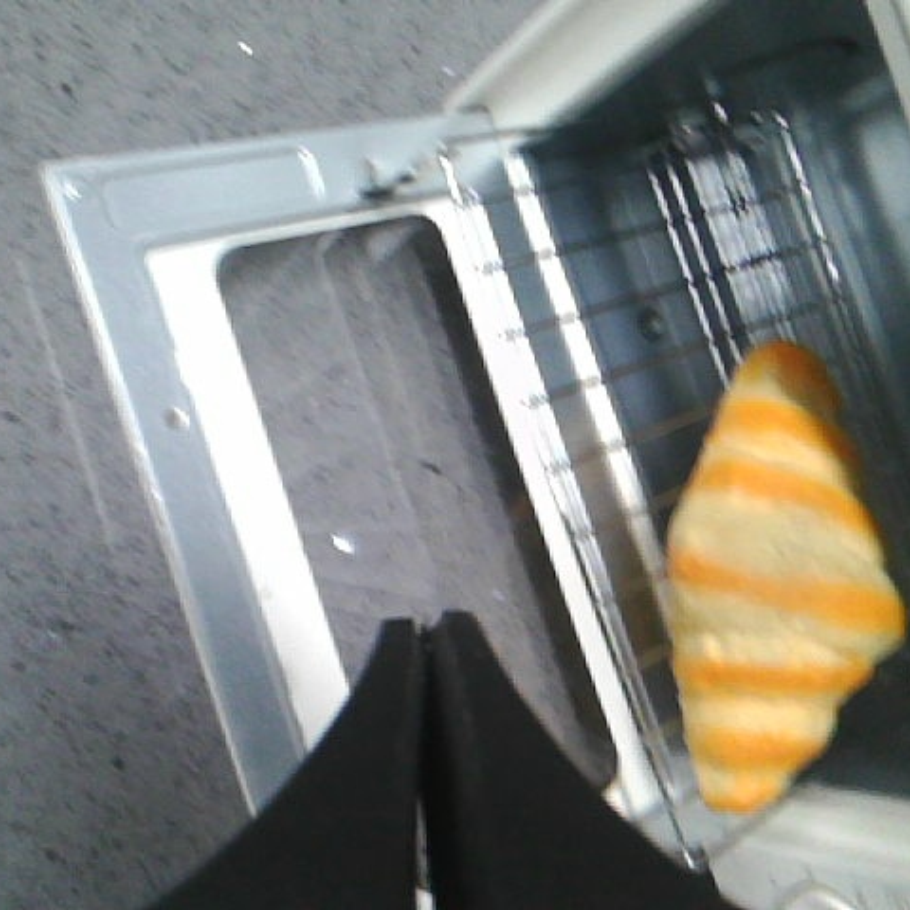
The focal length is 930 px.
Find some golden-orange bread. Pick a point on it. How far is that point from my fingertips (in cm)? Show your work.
Where the fingertips would meet: at (445, 687), depth ~ 11.7 cm
Golden-orange bread: at (783, 615), depth ~ 27.3 cm
Ahead = object depth - fingertip depth = 27.3 - 11.7 = 15.6 cm
Right of the fingertips ~ 10.0 cm
Down from the fingertips ~ 2.1 cm
Distance = sqrt(ahead**2 + right**2 + down**2) = sqrt(15.6**2 + 10.0**2 + 2.1**2) = 18.6 cm
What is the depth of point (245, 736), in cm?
27.2
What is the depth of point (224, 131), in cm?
35.0
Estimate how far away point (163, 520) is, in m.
0.272
